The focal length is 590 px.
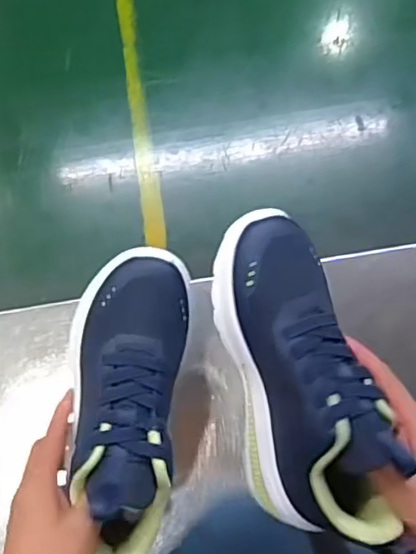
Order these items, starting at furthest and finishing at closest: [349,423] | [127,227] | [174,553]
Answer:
[127,227] → [174,553] → [349,423]

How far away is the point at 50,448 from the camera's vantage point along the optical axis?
0.41m

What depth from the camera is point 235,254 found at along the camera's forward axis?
0.39m

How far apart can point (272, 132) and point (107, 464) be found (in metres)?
0.37

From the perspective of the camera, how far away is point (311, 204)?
600 mm

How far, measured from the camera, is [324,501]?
37.7 centimetres

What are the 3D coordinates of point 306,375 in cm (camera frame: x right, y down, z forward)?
(5.8, 5.7, 36.8)

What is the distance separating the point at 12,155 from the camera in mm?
590

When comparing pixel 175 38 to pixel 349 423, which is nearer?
pixel 349 423

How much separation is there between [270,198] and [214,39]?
18.3 centimetres

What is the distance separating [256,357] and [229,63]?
13.60 inches

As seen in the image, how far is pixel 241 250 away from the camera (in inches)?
15.28

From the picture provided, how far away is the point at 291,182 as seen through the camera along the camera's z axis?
1.961ft

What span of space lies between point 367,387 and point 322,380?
0.03 metres

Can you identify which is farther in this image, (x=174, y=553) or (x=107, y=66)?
(x=107, y=66)

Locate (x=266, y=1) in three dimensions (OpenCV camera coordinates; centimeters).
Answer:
(6.4, -29.7, 61.1)

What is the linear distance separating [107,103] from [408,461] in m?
0.44

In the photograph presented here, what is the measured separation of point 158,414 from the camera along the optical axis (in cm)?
39.3

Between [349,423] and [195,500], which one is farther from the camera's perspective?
[195,500]

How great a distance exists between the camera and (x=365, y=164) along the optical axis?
1.990 feet

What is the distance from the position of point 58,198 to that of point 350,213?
29.7cm

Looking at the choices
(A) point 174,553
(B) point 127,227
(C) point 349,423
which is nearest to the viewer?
(C) point 349,423

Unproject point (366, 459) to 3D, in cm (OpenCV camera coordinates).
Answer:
(8.7, 9.9, 35.2)
